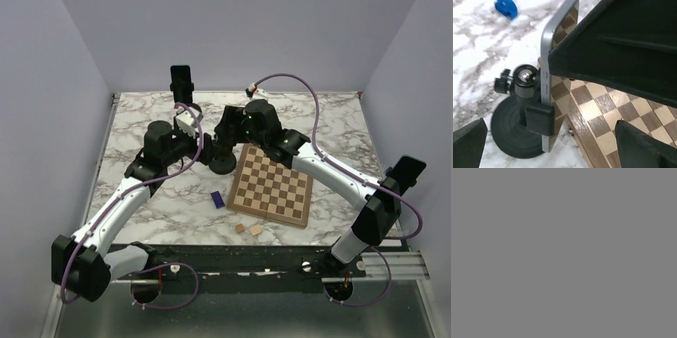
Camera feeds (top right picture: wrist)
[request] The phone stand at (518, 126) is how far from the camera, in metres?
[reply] 0.368 m.
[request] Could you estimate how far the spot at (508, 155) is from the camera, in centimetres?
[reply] 36.0 cm.
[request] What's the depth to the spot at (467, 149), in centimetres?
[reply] 11.7 cm.
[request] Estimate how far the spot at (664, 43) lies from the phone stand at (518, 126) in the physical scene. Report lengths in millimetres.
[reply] 308 mm.
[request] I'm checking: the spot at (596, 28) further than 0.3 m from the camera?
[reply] No.
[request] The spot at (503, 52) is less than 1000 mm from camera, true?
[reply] Yes.
